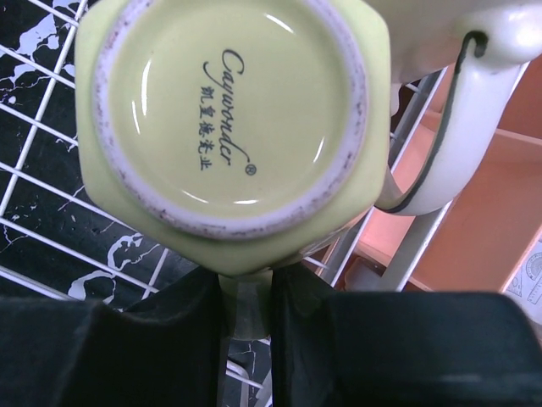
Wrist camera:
how about the spot at pixel x=298, y=188, is it farther than 10 cm from the camera
Write 1 for yes and 0 for no. Answer: 0
Which one is closer to the lens, the spot at pixel x=39, y=185 or the spot at pixel x=417, y=202, in this image? Answer: spot at pixel x=417, y=202
quick check: the spot at pixel x=313, y=23 or the spot at pixel x=46, y=85 closer to cam? Answer: spot at pixel x=313, y=23
